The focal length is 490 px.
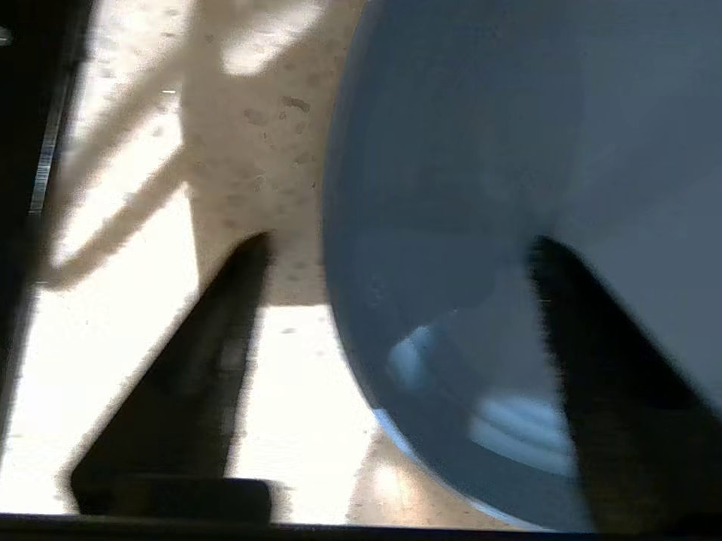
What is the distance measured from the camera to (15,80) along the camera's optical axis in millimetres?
103

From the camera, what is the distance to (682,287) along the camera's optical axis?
5.21 inches

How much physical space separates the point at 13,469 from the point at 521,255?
6.18 inches

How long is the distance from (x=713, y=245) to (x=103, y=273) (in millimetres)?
156

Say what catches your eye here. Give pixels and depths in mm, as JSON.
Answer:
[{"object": "light-blue plate", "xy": [621, 151], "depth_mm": 121}]

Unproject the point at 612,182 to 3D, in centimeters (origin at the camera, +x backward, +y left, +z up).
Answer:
(-12.5, -6.4, 2.3)

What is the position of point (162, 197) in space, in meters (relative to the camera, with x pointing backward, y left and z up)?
(-0.115, 0.048, 0.017)

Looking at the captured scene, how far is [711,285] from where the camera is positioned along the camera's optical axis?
13.1 cm

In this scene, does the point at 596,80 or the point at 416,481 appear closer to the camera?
the point at 596,80

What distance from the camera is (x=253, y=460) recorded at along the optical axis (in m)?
0.144

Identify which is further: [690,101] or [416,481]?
[416,481]

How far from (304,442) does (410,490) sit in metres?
0.040

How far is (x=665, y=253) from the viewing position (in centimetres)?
13.0

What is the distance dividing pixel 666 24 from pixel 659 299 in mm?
70

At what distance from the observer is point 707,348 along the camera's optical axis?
13.9 cm

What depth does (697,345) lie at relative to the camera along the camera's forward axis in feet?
0.454

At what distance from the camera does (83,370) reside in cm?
12.6
